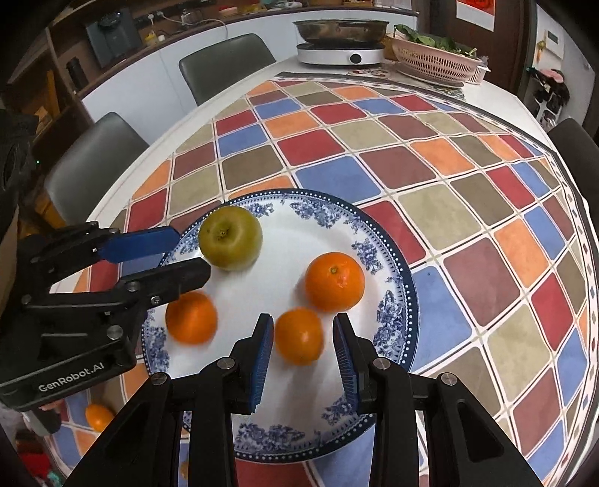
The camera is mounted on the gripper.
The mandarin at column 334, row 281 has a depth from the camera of 5 in.
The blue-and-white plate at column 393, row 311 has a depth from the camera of 6 in.
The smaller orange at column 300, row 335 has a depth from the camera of 5 in.
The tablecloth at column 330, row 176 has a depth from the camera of 9 in.
